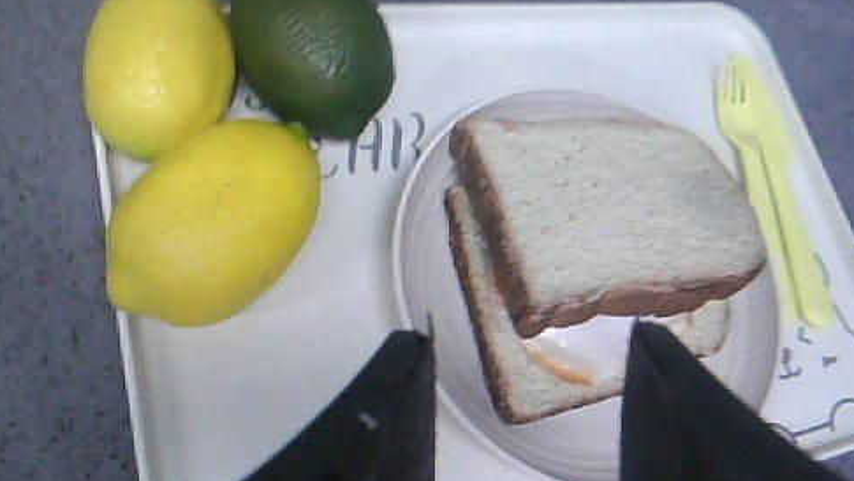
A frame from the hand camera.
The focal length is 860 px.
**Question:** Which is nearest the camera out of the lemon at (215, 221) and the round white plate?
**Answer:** Comparing the lemon at (215, 221) with the round white plate, the nearer to the camera is the lemon.

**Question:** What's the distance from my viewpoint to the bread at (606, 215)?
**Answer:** The bread at (606, 215) lies at roughly 37.8cm from the camera.

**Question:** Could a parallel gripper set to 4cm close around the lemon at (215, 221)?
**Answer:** No

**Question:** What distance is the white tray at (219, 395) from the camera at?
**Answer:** The white tray at (219, 395) appears at a camera distance of 32.7cm.

